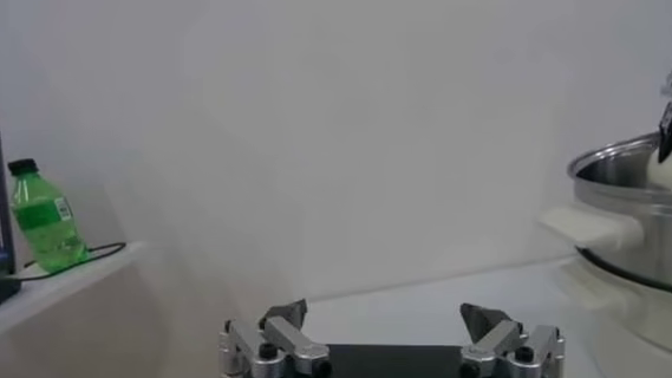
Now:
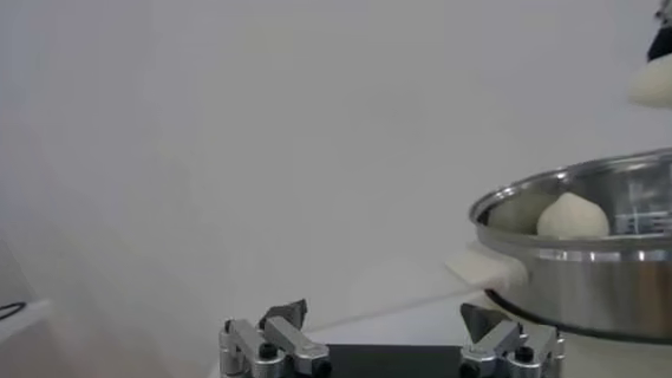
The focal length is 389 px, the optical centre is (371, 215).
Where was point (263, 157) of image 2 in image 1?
[341, 115]
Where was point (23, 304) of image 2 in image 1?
[123, 244]
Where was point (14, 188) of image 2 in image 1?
[116, 138]
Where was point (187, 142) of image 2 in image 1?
[268, 98]
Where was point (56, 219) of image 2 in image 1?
[149, 168]
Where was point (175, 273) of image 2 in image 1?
[252, 224]
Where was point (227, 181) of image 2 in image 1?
[305, 137]
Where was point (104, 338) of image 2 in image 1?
[188, 280]
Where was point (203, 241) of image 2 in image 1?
[280, 195]
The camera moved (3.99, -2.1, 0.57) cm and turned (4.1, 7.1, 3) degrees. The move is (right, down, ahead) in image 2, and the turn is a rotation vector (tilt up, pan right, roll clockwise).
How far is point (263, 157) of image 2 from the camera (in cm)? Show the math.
Match in image 1: (341, 115)
Lens distortion: small
Without the rotation = (341, 115) rotated by (-4.1, -7.1, -3) degrees = (288, 146)
Parallax in x = 288 - 263 = 25 px
Pixels from centre = 288 - 371 = -83 px
Depth = (focal length × move right - pixels from centre × move ahead) / parallax = (389 × 3.99 - (-83) × 0.57) / 25 = (1552.11 - (-47.31)) / 25 = 1599.42 / 25 = 64.0 cm
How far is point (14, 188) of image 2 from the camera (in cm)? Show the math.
Match in image 1: (116, 138)
Lens distortion: small
Without the rotation = (116, 138) rotated by (-4.1, -7.1, -3) degrees = (41, 176)
Parallax in x = 41 - 14 = 27 px
Pixels from centre = 41 - 371 = -330 px
Depth = (focal length × move right - pixels from centre × move ahead) / parallax = (389 × 3.99 - (-330) × 0.57) / 27 = (1552.11 - (-188.1)) / 27 = 1740.21 / 27 = 64.5 cm
